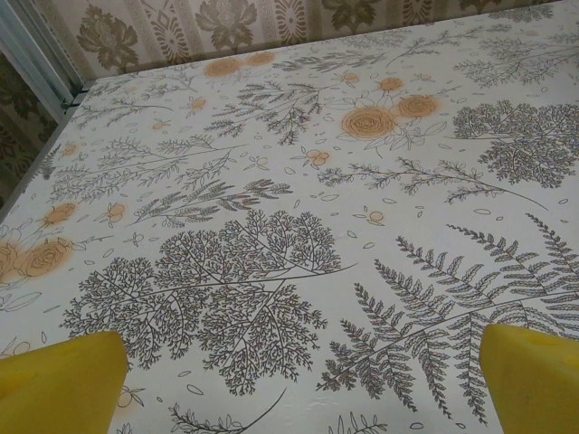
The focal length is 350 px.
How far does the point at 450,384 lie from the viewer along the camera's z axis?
0.144 metres

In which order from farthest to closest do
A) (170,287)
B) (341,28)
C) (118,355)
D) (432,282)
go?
(341,28)
(170,287)
(432,282)
(118,355)

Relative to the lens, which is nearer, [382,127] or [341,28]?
[382,127]

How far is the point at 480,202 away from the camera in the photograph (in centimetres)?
20.3

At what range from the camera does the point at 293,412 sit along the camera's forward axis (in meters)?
0.147

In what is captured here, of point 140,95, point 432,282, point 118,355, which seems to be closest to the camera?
point 118,355

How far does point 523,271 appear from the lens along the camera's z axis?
17.2 centimetres

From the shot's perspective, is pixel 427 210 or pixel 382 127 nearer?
pixel 427 210

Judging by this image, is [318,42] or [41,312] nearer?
[41,312]

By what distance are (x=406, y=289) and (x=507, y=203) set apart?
8.3cm

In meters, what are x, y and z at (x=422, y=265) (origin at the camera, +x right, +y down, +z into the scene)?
(0.067, 0.025, 0.182)

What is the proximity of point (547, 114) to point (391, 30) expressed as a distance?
0.188 metres

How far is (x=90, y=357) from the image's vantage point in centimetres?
8.2

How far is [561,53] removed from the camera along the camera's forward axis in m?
0.288

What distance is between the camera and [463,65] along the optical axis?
29.9cm

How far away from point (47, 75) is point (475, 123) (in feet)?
1.474

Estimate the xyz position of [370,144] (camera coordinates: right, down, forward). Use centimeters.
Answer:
(5.5, -5.2, 25.0)

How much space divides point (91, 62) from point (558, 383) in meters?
0.509

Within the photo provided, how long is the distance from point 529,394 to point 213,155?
0.239 meters

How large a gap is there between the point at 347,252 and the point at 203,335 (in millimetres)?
87

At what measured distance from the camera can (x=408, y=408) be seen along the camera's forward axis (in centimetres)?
14.1

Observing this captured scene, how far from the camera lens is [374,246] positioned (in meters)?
0.194

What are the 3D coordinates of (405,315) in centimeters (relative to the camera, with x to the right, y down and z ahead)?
(5.4, 4.6, 16.7)
